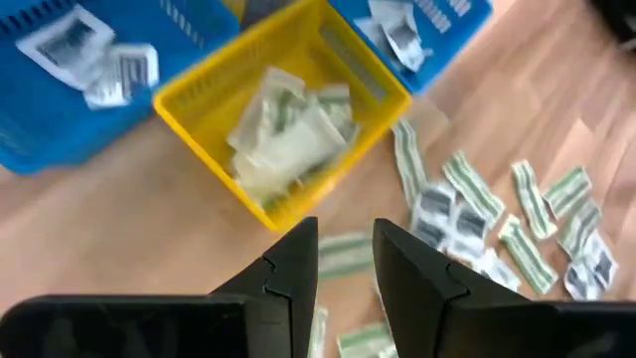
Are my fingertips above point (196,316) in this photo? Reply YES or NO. YES.
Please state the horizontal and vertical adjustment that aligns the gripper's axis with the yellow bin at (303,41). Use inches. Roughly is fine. To center the yellow bin at (303,41) on the tool axis, the gripper moves 1 in to the left and 3 in up.
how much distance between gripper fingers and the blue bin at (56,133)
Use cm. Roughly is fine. roughly 22 cm
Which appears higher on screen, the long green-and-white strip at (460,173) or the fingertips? In the picture, the long green-and-white strip at (460,173) appears higher than the fingertips.
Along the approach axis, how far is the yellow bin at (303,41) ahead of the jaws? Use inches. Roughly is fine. About 8 in along the axis.
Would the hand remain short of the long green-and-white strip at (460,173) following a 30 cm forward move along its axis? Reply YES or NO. NO.
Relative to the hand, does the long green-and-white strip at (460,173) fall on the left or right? Going by the photo, right.
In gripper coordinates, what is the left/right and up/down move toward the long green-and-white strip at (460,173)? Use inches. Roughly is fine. Shift 5 in to the right and 2 in down.
